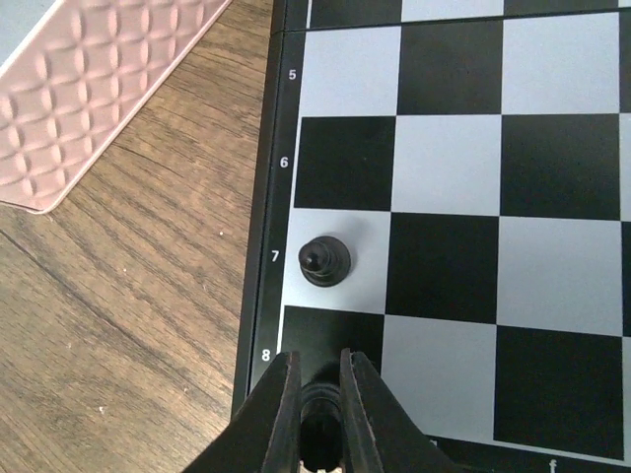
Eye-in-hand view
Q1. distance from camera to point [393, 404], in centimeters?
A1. 6.5

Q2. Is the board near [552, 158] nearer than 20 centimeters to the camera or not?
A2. Yes

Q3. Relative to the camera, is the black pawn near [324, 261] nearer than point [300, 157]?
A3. Yes

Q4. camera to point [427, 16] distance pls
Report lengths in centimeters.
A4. 12.6

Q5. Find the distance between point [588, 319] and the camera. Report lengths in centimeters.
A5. 10.4

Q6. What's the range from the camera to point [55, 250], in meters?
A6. 0.163

